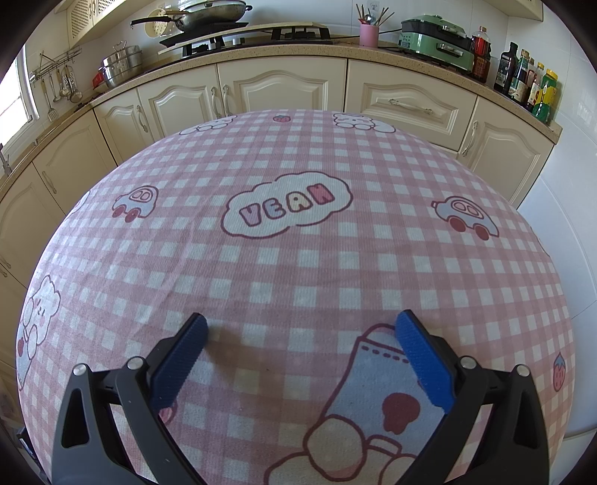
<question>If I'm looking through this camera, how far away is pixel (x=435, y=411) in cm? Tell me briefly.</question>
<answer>It's roughly 7.8 cm from the lens.</answer>
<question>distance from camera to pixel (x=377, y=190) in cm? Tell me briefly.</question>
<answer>Pixel (x=377, y=190) sits about 17.0 cm away.</answer>
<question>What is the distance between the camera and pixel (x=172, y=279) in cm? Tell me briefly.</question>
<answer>Pixel (x=172, y=279) sits about 12.6 cm away.</answer>
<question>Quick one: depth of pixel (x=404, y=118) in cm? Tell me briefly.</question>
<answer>Somewhere near 55.9 cm.</answer>
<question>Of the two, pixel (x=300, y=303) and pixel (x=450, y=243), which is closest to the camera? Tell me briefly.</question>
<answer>Pixel (x=300, y=303) is closer to the camera.</answer>
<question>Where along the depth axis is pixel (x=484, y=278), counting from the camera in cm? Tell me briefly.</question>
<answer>12.0 cm or so.</answer>
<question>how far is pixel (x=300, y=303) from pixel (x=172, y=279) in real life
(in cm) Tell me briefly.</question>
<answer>Straight line: 8.0 cm.</answer>
